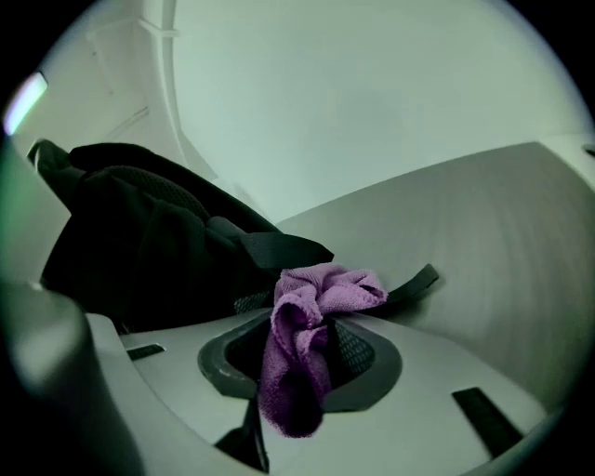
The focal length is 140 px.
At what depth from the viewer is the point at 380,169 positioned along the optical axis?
1.036 ft

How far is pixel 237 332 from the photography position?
63 millimetres

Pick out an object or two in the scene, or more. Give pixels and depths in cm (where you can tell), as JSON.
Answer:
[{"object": "cloth", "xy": [310, 335], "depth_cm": 7.9}, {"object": "loose strap", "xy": [418, 279]}, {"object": "backpack", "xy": [139, 242]}]

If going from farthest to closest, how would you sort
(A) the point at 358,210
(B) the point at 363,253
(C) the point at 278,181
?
(C) the point at 278,181 > (A) the point at 358,210 > (B) the point at 363,253

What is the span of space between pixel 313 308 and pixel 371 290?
0.148ft

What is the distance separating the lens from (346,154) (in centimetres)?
35.3

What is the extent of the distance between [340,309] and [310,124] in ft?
1.515

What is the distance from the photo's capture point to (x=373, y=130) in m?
0.258

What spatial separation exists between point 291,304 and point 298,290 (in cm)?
1.3

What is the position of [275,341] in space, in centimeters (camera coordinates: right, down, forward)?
(-1.7, 6.7, 8.0)

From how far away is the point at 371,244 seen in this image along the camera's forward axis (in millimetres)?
201

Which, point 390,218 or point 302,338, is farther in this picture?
point 390,218

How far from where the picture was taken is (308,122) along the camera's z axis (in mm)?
340

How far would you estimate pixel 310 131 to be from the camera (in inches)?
14.19

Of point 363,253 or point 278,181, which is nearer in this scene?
point 363,253

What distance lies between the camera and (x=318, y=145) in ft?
1.262

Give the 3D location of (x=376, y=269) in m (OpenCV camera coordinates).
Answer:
(0.096, 0.037, 0.164)

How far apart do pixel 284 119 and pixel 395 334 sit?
551mm
